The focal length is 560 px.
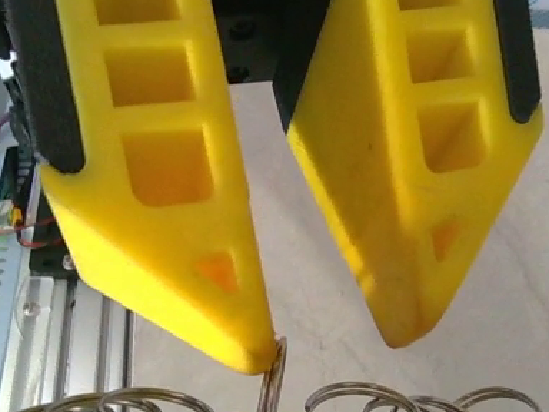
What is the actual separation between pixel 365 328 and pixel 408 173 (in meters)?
0.403

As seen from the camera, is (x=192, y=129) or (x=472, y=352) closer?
(x=192, y=129)

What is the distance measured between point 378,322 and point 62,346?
1.263ft

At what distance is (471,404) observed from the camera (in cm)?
43.2

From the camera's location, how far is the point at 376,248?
0.311ft

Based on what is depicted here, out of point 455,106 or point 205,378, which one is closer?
point 455,106

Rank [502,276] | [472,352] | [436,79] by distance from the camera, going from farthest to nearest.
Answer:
[502,276]
[472,352]
[436,79]

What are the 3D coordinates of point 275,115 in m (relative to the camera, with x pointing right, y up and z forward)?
(0.000, 0.095, 0.603)

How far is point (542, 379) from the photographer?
459 millimetres

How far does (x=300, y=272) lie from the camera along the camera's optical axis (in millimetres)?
492

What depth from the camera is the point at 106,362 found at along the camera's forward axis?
1.381ft

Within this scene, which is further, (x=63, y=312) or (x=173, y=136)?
(x=63, y=312)

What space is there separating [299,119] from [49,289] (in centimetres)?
38.5

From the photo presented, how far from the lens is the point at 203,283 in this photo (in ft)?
0.237

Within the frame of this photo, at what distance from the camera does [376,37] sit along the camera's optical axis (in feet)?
0.283

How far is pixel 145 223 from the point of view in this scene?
0.071 m

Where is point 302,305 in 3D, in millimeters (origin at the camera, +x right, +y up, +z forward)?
(23, -84, 473)

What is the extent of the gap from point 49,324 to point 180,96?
405mm

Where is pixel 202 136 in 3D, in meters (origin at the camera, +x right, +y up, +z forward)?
(-0.010, 0.009, 0.076)

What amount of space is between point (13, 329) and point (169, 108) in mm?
415

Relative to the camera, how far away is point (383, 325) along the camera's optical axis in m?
0.096

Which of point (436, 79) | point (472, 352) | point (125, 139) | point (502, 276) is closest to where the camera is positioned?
point (125, 139)

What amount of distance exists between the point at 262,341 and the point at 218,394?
368 mm
